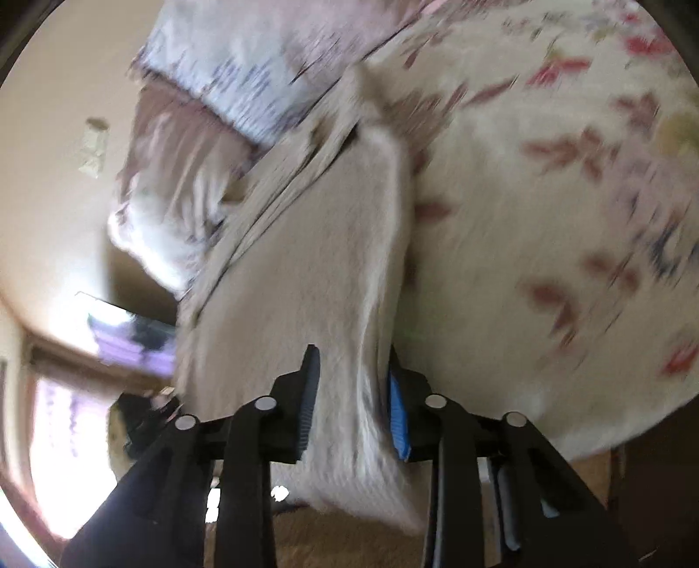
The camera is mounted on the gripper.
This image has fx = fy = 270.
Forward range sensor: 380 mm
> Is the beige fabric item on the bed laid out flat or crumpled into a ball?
Laid out flat
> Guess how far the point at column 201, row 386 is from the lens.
Around 13.3 inches
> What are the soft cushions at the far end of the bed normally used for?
Resting your head on
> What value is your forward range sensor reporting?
The forward range sensor is reporting 380 mm.
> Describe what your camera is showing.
A beige garment is laid out on a bed with floral bedding and pillows, with black gripper fingers at its near edge and a bright window off to the left.
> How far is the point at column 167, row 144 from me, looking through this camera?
Around 14.8 inches
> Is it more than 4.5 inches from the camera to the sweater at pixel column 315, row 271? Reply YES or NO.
YES
